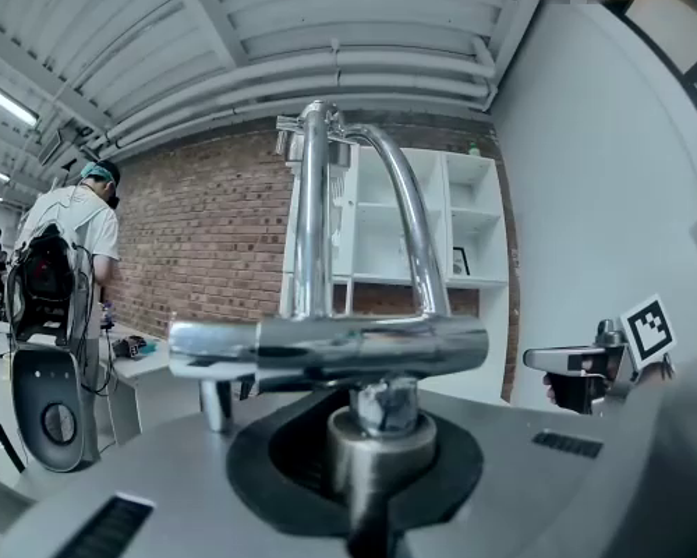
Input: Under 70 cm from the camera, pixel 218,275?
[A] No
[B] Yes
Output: A
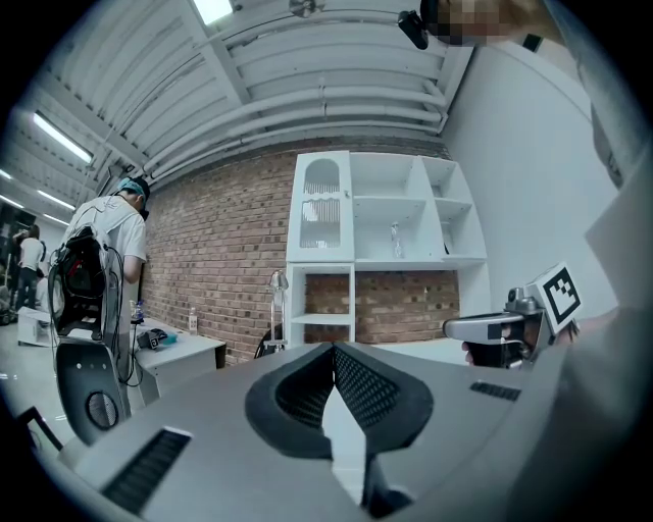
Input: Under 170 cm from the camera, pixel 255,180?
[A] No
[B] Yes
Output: B
